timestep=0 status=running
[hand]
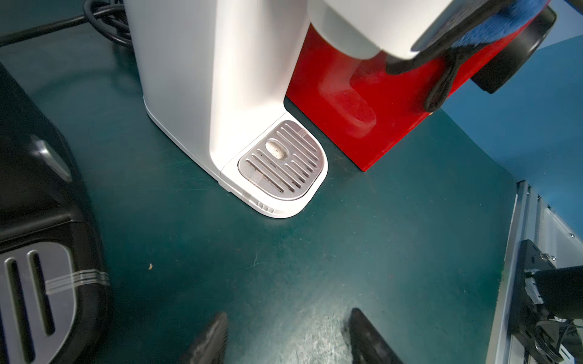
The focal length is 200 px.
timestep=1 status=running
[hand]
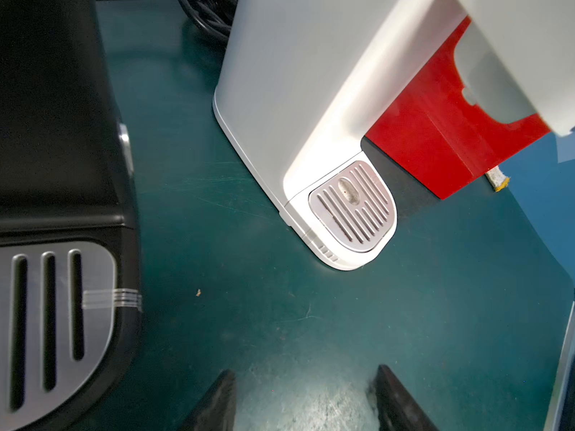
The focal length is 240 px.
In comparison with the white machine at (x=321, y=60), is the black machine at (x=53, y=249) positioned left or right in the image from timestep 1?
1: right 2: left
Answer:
2
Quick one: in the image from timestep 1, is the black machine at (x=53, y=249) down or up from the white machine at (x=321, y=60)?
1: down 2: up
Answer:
1
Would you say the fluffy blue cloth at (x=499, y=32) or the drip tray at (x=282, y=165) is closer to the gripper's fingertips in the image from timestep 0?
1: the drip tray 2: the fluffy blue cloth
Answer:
1
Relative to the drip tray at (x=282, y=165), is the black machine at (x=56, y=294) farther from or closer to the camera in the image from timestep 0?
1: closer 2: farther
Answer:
1
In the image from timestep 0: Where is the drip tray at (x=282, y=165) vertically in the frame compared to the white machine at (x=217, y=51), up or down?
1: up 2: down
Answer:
2
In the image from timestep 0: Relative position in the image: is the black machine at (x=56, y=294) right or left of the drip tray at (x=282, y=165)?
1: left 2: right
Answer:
1
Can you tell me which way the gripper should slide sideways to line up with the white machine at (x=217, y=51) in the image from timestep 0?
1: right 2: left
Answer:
2
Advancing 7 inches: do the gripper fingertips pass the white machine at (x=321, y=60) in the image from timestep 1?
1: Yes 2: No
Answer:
1
